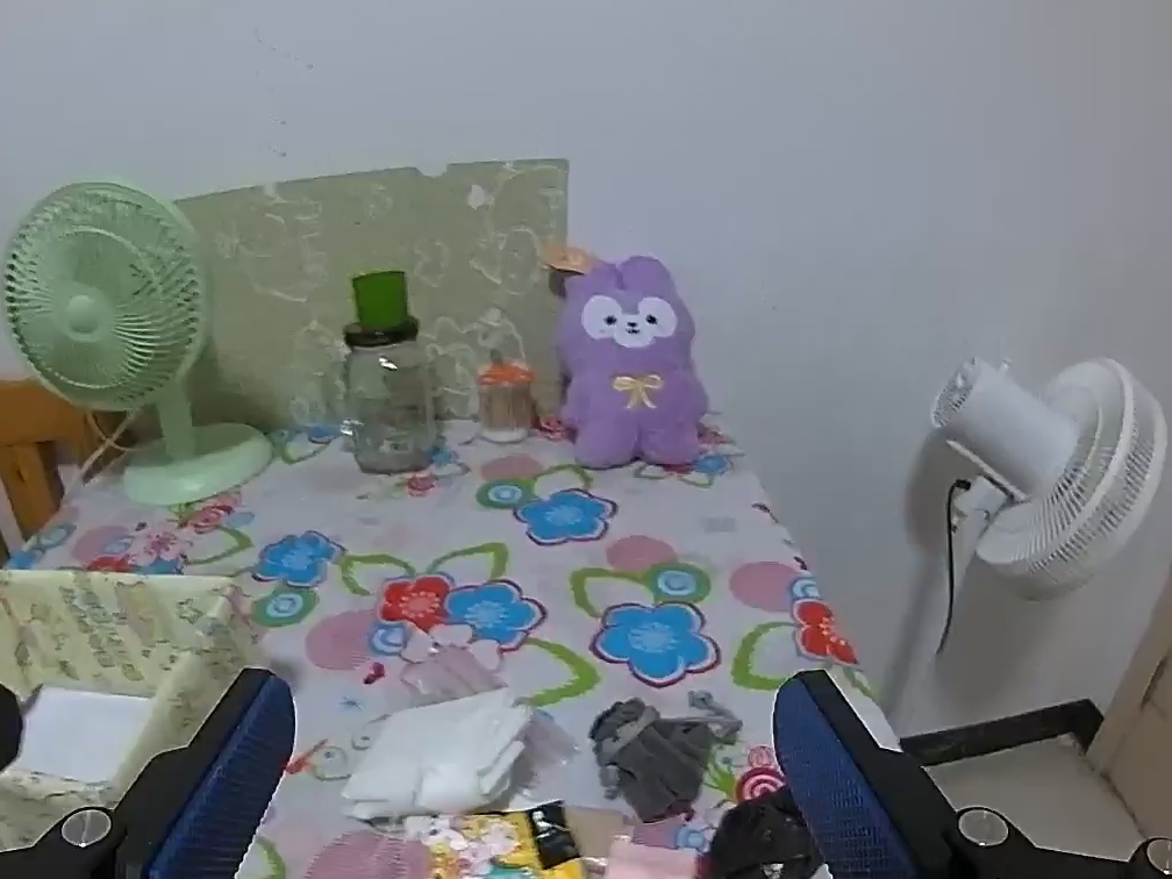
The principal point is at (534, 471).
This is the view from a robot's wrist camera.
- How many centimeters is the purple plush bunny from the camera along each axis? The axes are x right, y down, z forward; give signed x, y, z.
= (8.9, -15.2, 67.2)
